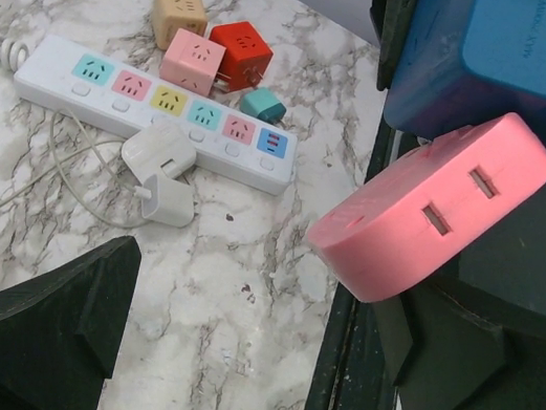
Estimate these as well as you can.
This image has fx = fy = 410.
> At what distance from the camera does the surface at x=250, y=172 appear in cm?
45.4
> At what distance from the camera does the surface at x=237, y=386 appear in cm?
36.8
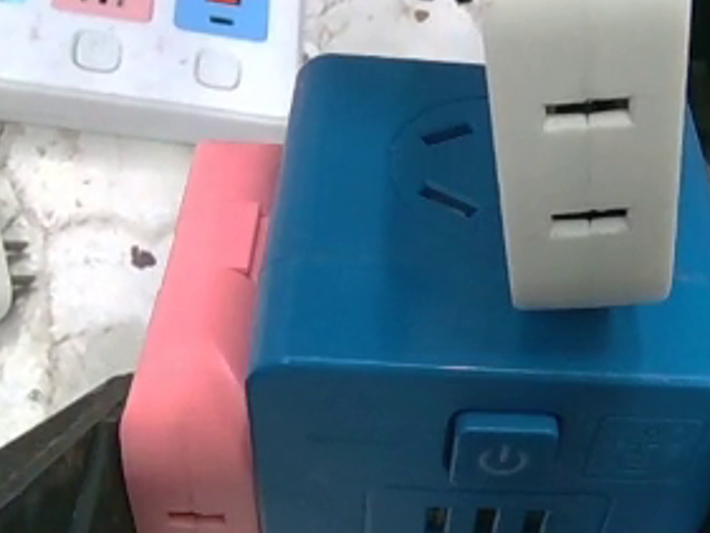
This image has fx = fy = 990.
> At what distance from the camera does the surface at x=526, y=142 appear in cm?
8.7
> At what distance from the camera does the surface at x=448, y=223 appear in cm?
12.0
